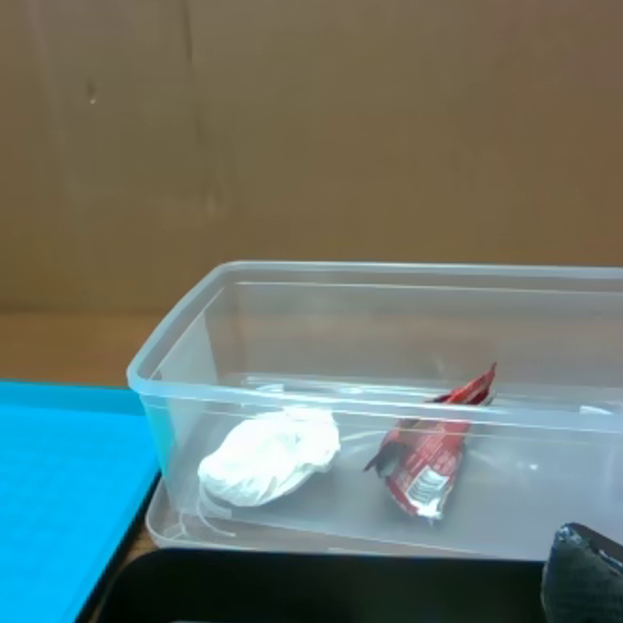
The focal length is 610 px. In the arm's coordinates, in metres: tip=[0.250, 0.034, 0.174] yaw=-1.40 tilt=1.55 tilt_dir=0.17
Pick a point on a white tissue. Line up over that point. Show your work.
White tissue: pixel (279, 447)
Where the gripper would land: below the picture
Offset right in the picture ≈ 0.006 m
Offset up in the picture ≈ 0.225 m
Picture right, in the arm's axes = (cos(yaw), sin(yaw)) = (cos(-1.40), sin(-1.40)) = (0.170, -0.985)
Picture up, in the arm's axes = (-sin(yaw), cos(yaw)) = (0.985, 0.170)
Move = offset right * picture right + offset up * picture up = 0.006 * (0.170, -0.985) + 0.225 * (0.985, 0.170) = (0.223, 0.032) m
Goal = tip + move = (0.250, 0.034) + (0.223, 0.032) = (0.473, 0.066) m
Distance to move = sqrt(0.223^2 + 0.032^2) = 0.225 m
Lined up before moving (within 0.02 m)? 0.225 >= 0.02, so no
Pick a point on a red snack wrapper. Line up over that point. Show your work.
Red snack wrapper: pixel (416, 462)
Where the gripper would land: below the picture
Offset right in the picture ≈ 0.074 m
Offset up in the picture ≈ 0.174 m
Picture right, in the arm's axes = (cos(yaw), sin(yaw)) = (cos(-1.40), sin(-1.40)) = (0.170, -0.985)
Picture up, in the arm's axes = (-sin(yaw), cos(yaw)) = (0.985, 0.170)
Move = offset right * picture right + offset up * picture up = 0.074 * (0.170, -0.985) + 0.174 * (0.985, 0.170) = (0.184, -0.043) m
Goal = tip + move = (0.250, 0.034) + (0.184, -0.043) = (0.434, -0.009) m
Distance to move = sqrt(0.184^2 + (-0.043)^2) = 0.189 m
Lined up before moving (within 0.02 m)? 0.189 >= 0.02, so no
